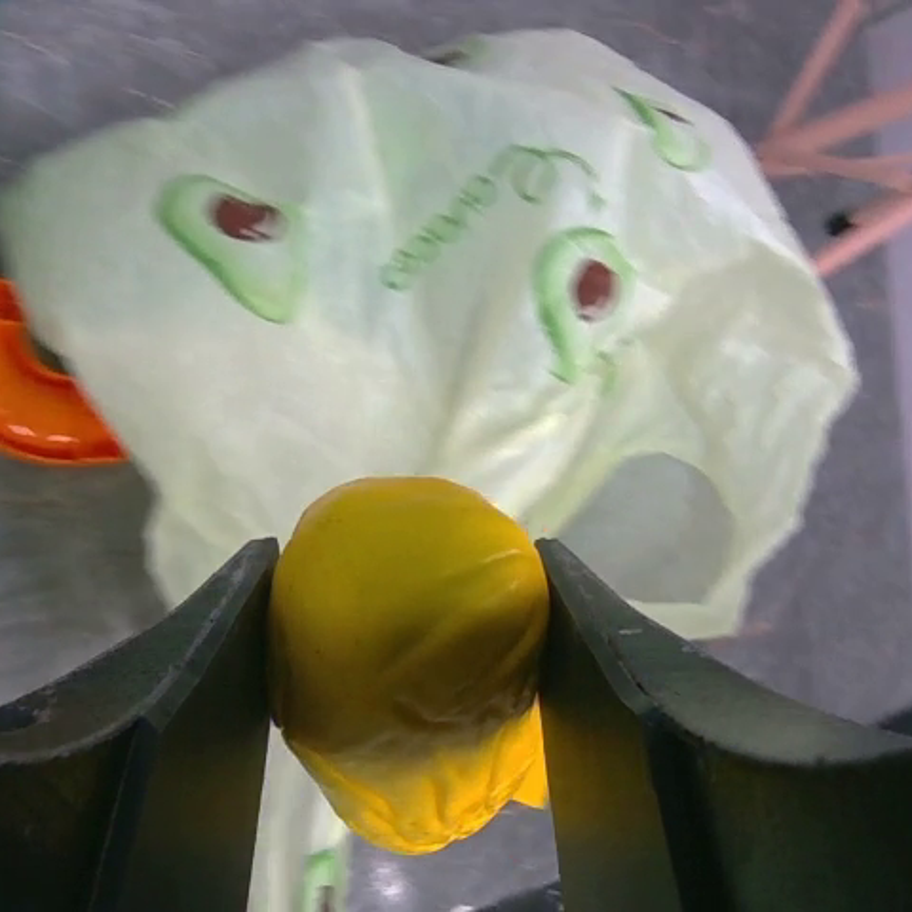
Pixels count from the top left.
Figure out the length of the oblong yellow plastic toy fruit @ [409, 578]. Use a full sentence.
Measured end to end, the oblong yellow plastic toy fruit @ [409, 578] is approximately 6.2 cm.
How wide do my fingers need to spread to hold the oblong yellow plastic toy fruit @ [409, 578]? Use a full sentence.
The true width of the oblong yellow plastic toy fruit @ [409, 578] is 3.9 cm.
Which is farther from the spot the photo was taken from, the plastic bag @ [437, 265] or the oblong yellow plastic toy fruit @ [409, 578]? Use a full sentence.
Between the plastic bag @ [437, 265] and the oblong yellow plastic toy fruit @ [409, 578], the one lying at greater depth is the plastic bag.
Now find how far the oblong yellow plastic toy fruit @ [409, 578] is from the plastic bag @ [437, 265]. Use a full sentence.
The 3D distance between the plastic bag @ [437, 265] and the oblong yellow plastic toy fruit @ [409, 578] comes to 19.2 cm.
